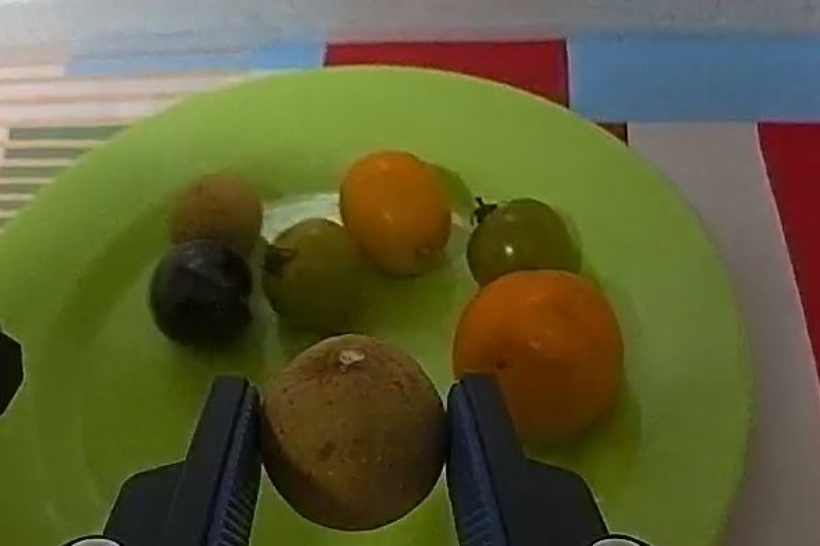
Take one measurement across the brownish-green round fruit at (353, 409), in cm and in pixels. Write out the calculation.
Real size ≈ 2.7 cm
Edges: (353, 334), (353, 530)
Apparent size = 530 - 334 = 196 px
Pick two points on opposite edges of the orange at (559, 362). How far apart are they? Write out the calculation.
Real size ≈ 4.1 cm
Edges: (484, 287), (609, 412)
Apparent size = √((609 - 484)² + (412 - 287)²) = 177 px
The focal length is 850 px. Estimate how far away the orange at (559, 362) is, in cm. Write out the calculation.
Distance = focal length × real size / apparent size = 850 × 4.1 / 177 = 19.7 cm
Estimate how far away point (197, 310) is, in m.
0.22
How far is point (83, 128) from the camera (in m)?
0.31
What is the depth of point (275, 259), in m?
0.22
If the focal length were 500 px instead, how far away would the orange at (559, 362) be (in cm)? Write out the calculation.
Distance = focal length × real size / apparent size = 500 × 4.1 / 177 = 11.6 cm
